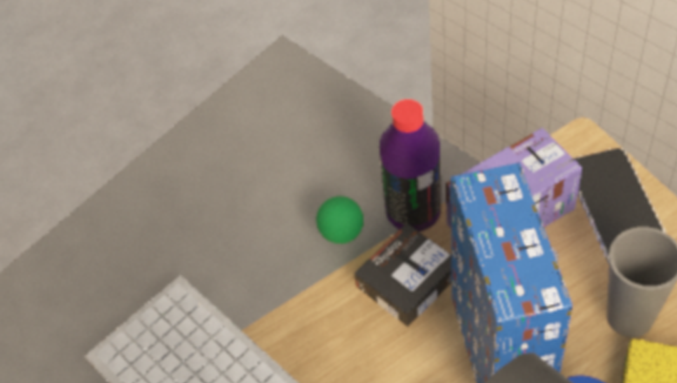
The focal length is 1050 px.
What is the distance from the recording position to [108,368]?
1054 millimetres

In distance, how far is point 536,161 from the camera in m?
1.076

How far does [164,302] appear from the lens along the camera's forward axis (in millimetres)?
1089

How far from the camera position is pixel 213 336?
1064mm
